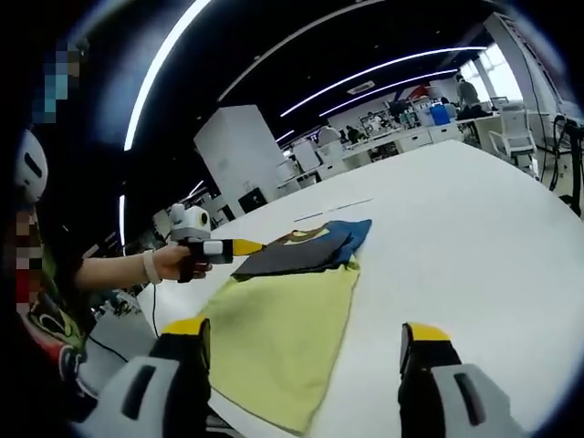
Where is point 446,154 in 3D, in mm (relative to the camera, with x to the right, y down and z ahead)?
(554, -305, 543)

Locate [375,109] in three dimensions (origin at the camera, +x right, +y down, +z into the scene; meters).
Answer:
(2.195, -3.745, 4.649)

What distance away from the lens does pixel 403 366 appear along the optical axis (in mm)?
69

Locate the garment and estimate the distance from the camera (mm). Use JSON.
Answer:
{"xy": [306, 248], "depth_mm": 415}

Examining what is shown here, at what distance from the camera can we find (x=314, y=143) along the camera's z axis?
250.8cm

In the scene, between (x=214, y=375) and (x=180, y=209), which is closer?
(x=214, y=375)

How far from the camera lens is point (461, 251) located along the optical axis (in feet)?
0.622

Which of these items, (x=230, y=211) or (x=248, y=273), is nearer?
(x=248, y=273)

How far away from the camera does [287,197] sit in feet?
4.206

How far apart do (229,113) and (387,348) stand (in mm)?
3600

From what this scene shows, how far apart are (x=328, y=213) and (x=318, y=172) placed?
2.015 m

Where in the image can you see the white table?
[474, 237]

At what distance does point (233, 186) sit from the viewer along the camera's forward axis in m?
3.122

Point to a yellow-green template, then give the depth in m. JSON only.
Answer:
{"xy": [278, 319], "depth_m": 0.260}

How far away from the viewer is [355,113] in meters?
4.913

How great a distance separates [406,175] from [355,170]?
1.724 ft

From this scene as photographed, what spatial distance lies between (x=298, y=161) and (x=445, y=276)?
8.681ft

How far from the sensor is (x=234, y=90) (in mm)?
2438

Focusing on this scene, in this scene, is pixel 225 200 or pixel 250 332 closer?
pixel 250 332

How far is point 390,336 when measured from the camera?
0.158 metres
